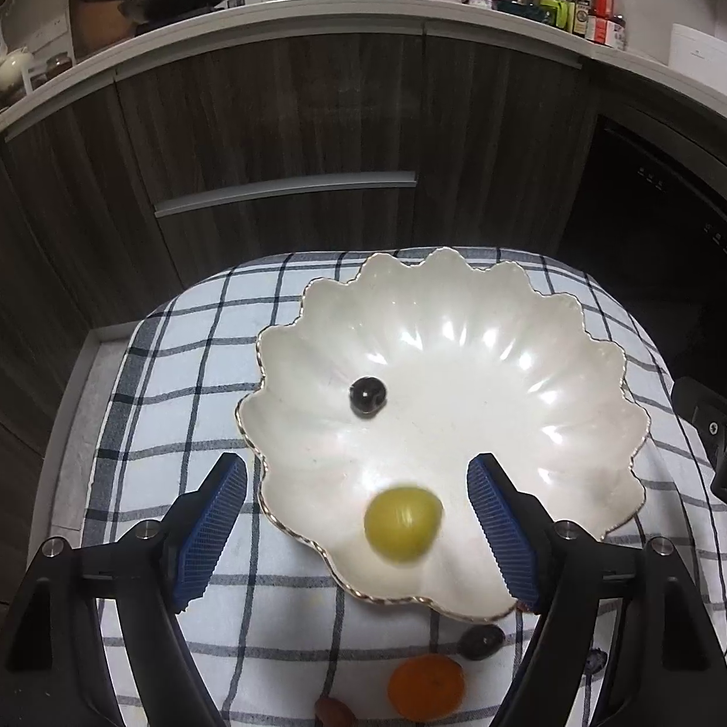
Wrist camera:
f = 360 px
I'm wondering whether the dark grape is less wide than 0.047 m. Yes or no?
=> Yes.
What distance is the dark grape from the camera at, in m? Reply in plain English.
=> The dark grape is at a depth of 0.260 m.
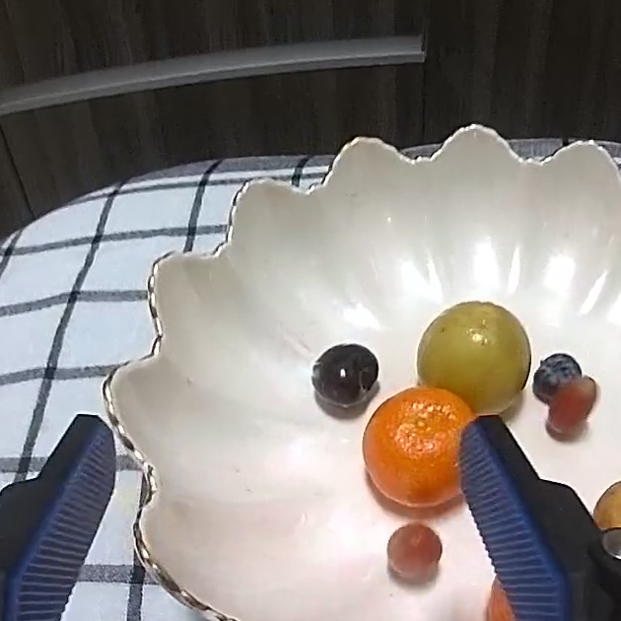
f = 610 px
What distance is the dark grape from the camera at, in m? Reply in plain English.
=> The dark grape is at a depth of 0.240 m.
